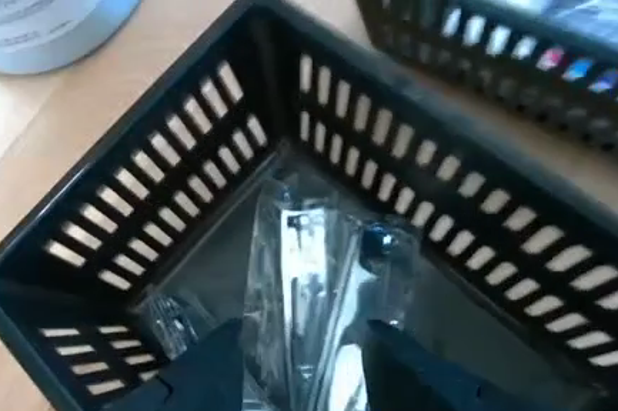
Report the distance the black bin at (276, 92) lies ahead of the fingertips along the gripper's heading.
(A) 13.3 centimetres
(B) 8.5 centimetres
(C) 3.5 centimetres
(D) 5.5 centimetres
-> (D)
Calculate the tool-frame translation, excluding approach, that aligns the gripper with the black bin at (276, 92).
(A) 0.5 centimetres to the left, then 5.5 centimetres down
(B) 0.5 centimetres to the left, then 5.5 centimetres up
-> (B)
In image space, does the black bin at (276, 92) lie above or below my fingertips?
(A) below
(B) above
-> (B)
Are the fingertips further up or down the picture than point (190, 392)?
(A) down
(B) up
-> (B)
